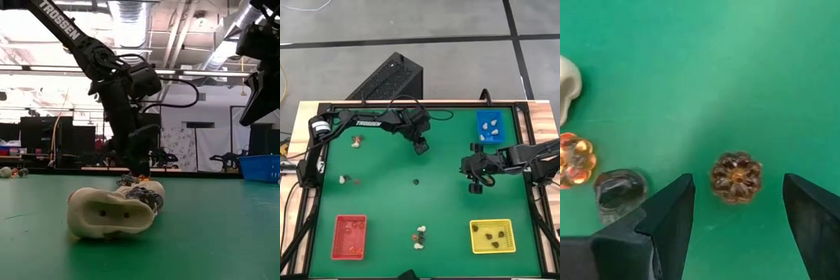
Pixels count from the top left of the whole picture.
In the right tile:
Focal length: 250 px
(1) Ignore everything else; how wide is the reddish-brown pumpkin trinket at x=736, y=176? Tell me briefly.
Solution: Close to 2.2 centimeters.
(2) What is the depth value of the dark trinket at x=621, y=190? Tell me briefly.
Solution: Maybe 10.3 centimeters.
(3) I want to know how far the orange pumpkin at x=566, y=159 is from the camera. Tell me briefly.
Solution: About 10.3 centimeters.
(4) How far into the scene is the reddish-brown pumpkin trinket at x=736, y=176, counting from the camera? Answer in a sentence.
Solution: The camera is 10.7 centimeters from the reddish-brown pumpkin trinket at x=736, y=176.
